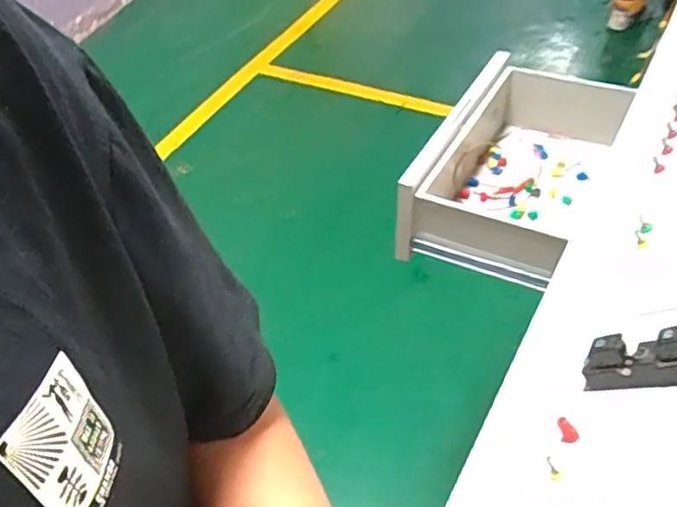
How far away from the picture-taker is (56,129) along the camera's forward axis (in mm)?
240

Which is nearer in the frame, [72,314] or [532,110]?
[72,314]

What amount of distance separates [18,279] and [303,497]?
0.806 feet

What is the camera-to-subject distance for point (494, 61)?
43.97 inches

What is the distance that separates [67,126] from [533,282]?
753 mm

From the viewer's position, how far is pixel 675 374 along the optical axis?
1.595 ft

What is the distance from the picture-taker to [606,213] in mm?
1042

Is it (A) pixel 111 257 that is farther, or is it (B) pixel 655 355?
(B) pixel 655 355

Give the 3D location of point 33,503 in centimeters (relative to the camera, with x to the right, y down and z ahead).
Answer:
(-10.1, 8.3, 19.8)

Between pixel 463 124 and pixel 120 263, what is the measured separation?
80.6 cm

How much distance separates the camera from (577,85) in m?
1.101

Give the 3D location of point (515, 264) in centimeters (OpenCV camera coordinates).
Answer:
(24.2, 2.0, 89.6)

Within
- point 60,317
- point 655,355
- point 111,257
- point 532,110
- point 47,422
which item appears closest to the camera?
point 47,422

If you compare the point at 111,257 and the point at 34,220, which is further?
the point at 111,257

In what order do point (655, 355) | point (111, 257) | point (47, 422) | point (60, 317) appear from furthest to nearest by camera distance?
1. point (655, 355)
2. point (111, 257)
3. point (60, 317)
4. point (47, 422)

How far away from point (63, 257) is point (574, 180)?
3.335ft

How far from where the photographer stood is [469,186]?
1.103 metres

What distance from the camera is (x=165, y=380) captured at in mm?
318

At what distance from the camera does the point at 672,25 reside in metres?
1.173

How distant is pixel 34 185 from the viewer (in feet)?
0.755

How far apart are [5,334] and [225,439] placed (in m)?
0.210

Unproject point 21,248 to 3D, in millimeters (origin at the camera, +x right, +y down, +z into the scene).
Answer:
(-112, -1, 220)

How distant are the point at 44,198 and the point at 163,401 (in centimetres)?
12.7
